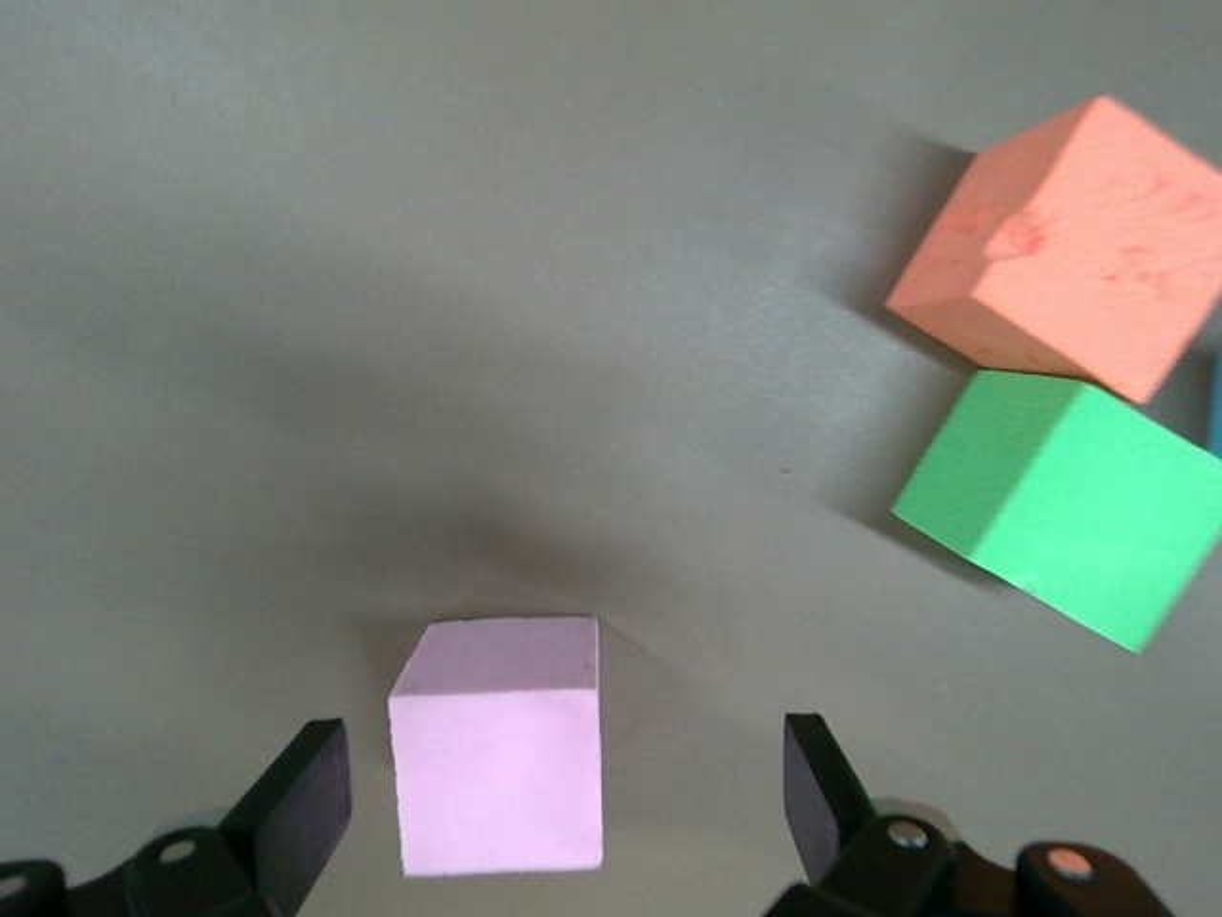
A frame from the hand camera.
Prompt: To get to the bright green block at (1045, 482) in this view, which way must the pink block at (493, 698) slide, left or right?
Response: Right.

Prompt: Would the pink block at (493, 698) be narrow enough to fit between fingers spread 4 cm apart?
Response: No.

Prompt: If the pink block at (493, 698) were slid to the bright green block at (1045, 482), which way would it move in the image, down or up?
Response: Up.

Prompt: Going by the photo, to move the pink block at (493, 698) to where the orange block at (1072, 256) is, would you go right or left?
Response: Right.

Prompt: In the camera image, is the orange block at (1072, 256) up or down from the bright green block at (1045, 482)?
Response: Up.

